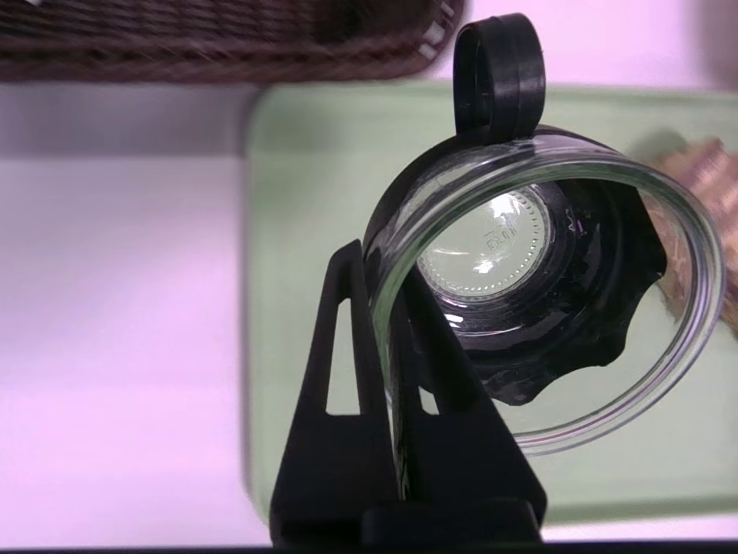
Looking through the camera, the spot at <154, 95> is about twenty-eight centimetres away.
The distance from the camera to the spot at <374, 322> is ten centimetres.
The spot at <217, 123> lies at a distance from the spot at <128, 455> of about twenty centimetres.
